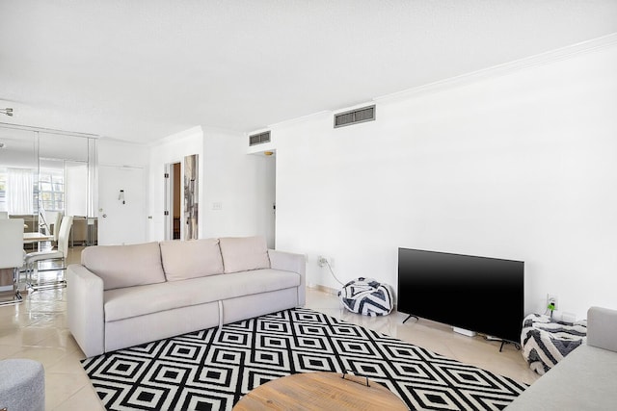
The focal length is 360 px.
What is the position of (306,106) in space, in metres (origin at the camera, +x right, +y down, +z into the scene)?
(-0.03, -1.29, 4.62)

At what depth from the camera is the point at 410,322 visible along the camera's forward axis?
370 cm

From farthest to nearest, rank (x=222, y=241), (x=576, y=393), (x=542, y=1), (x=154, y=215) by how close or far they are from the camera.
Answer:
(x=154, y=215), (x=222, y=241), (x=542, y=1), (x=576, y=393)

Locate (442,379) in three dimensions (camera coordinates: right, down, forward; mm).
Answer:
(925, 1208, 2465)

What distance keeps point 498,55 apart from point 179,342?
3.65 meters

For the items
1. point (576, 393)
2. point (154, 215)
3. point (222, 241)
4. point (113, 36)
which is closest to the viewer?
point (576, 393)

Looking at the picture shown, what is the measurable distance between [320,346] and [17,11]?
3.27 m

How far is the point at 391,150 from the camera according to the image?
4.16m

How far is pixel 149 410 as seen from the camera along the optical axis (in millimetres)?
2061

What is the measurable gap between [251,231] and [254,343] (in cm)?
357

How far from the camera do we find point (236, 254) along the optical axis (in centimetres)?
404

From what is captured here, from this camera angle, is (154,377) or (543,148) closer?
(154,377)

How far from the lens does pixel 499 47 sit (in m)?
2.83

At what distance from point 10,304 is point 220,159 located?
3.39 metres

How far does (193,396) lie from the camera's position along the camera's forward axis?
2217 mm

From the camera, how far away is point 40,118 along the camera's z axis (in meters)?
5.41

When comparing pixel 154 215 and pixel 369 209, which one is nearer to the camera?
pixel 369 209

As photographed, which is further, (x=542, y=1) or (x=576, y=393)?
(x=542, y=1)

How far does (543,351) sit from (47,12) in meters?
4.10

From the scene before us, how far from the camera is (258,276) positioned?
3.74 m

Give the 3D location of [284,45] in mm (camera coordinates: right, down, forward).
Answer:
(-188, -1277, 2840)

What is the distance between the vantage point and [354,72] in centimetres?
342

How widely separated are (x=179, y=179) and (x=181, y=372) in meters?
5.99
